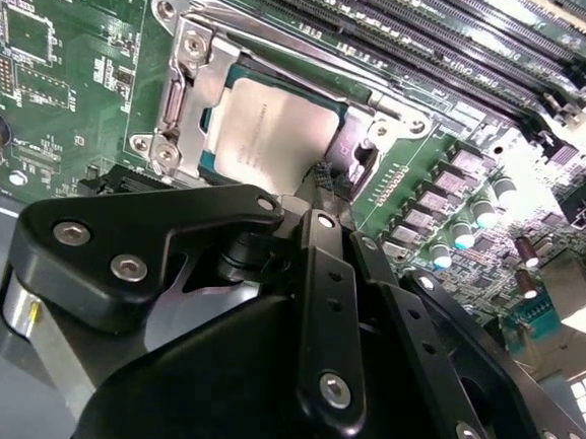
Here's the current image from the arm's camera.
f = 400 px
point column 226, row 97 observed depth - 5.5 in
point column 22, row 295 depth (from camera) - 2.8 in
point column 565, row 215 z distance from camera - 6.2 in
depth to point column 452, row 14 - 4.7 in
